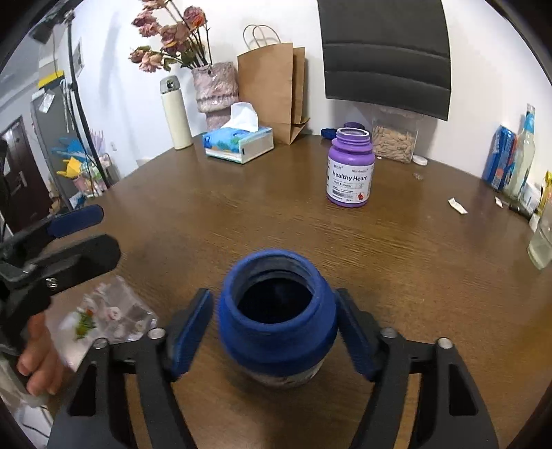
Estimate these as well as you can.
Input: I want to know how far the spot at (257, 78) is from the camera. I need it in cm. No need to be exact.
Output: 43cm
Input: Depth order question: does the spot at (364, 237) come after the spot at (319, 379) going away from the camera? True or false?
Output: True
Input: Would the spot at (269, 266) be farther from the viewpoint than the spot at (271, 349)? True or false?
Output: True
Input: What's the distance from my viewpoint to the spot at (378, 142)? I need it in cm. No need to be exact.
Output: 38cm
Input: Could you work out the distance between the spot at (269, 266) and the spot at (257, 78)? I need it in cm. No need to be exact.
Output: 53cm
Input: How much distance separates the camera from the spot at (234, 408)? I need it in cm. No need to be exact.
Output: 11cm
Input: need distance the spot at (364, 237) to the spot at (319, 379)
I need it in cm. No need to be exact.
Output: 16cm
